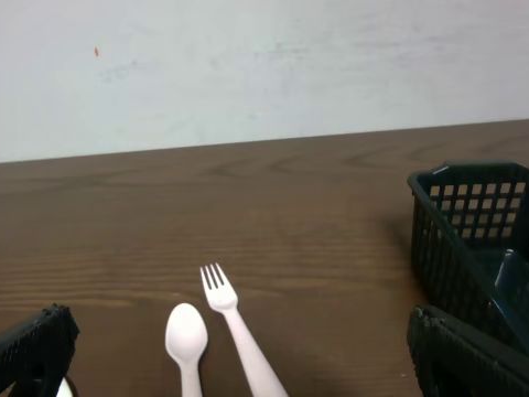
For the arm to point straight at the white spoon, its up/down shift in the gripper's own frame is 14.8 centimetres down.
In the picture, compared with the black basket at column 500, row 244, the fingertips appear lower.
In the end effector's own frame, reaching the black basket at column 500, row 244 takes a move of 24.7 centimetres to the right, 11.2 centimetres down and 20.9 centimetres forward.
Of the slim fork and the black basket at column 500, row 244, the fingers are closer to the slim fork.
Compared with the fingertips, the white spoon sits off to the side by 4.0 centimetres to the left.
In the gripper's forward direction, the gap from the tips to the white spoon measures 13.5 centimetres.
